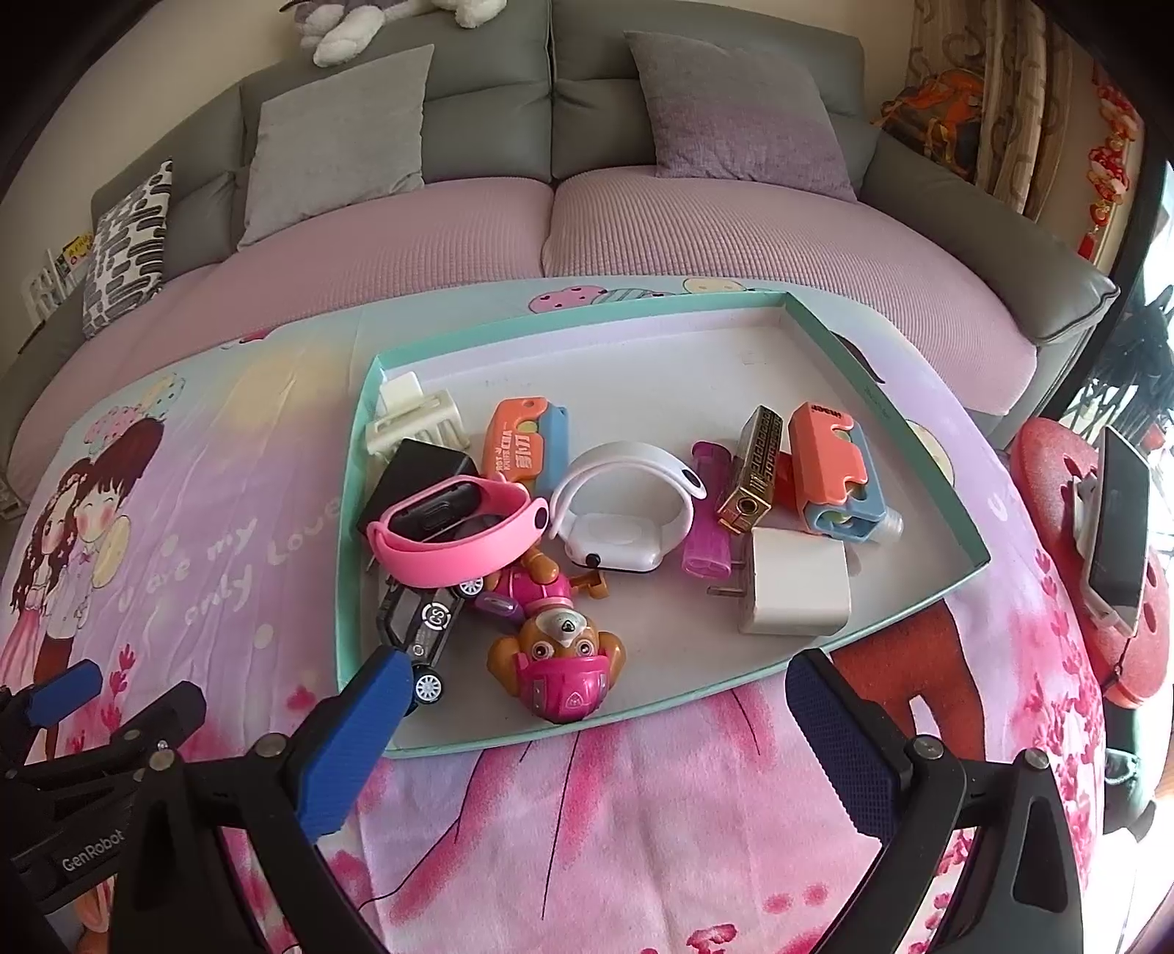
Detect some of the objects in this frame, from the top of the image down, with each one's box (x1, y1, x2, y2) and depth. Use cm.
orange and blue toy: [481, 396, 569, 499], 21.2 cm
orange and blue toy: [789, 402, 889, 543], 15.9 cm
white smart wristband: [548, 441, 707, 572], 17.9 cm
purple plastic tube: [682, 441, 732, 580], 16.9 cm
pink smart wristband: [366, 476, 549, 589], 14.3 cm
white power adapter: [708, 526, 850, 637], 16.1 cm
pink dog toy figure: [475, 547, 608, 626], 16.7 cm
black toy car: [377, 578, 484, 713], 15.2 cm
pink dog toy figure: [486, 607, 626, 724], 13.8 cm

